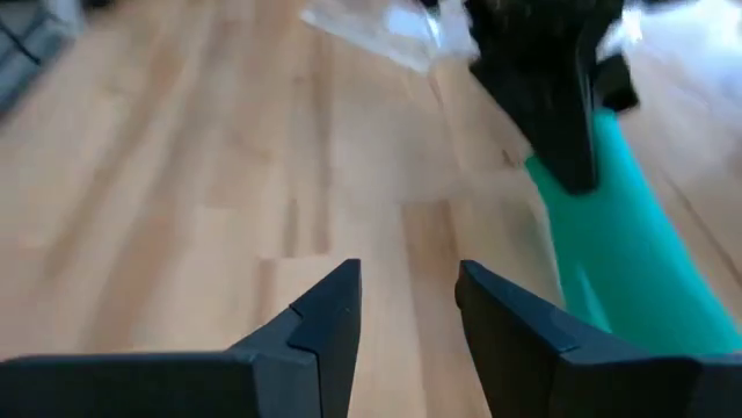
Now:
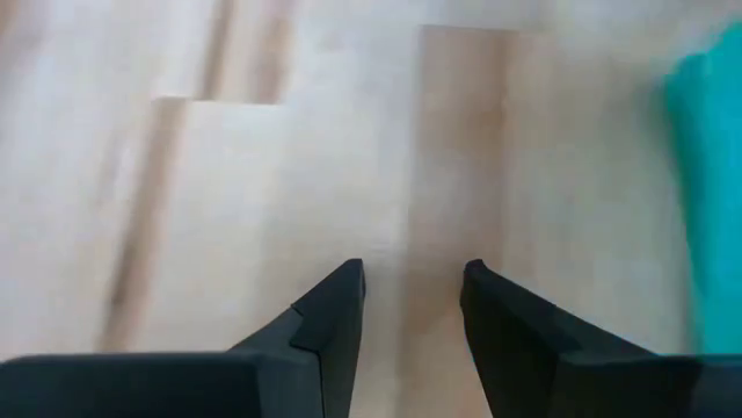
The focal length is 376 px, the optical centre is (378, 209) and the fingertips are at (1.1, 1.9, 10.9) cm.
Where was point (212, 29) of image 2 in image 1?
[288, 212]
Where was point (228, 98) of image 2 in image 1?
[301, 254]
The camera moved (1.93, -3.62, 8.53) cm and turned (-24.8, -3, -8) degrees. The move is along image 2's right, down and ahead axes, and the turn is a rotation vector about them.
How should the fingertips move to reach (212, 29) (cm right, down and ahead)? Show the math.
Match in image 1: (288, 212)
Lens distortion: small
With the camera's turn undone = (288, 212) rotated by (24.8, 3, 8) degrees = (313, 27)
Parallax in x = 313 − 212 = 101 px
Pixels from centre = 313 − 378 = -65 px
Depth = (focal length × move right − pixels from centre × move ahead) / parallax = (376 × 1.93 − (-65) × 8.53) / 101 = (725.68 − (-554.45)) / 101 = 1280.13 / 101 = 12.7 cm
Right of the camera = (x − centre x) × depth / focal length = (212 − 378) × 12.7 / 376 = -5.6 cm
Down from the camera = (y − centre y) × depth / focal length = (29 − 209) × 12.7 / 376 = -6.1 cm
Offset = (right, down, depth) − fingertips = (-5.6, -6.1, 12.7) − (1.1, 1.9, 10.9) = (-6.7, -8.0, 1.8) cm
Between the fingers? no
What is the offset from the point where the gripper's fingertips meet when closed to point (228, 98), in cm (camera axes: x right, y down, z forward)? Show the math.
Match in image 1: (301, 254)
Lens distortion: small
With the camera's turn undone = (301, 254) rotated by (24.8, 3, 8) degrees = (324, 77)
Parallax in x = 324 − 228 = 96 px
Pixels from centre = 324 − 378 = -54 px
Depth = (focal length × move right − pixels from centre × move ahead) / parallax = (376 × 1.93 − (-54) × 8.53) / 96 = (725.68 − (-460.62)) / 96 = 1186.3 / 96 = 12.4 cm
Right of the camera = (x − centre x) × depth / focal length = (228 − 378) × 12.4 / 376 = -4.9 cm
Down from the camera = (y − centre y) × depth / focal length = (98 − 209) × 12.4 / 376 = -3.7 cm
Offset = (right, down, depth) − fingertips = (-4.9, -3.7, 12.4) − (1.1, 1.9, 10.9) = (-6.0, -5.6, 1.5) cm
Between the fingers? no
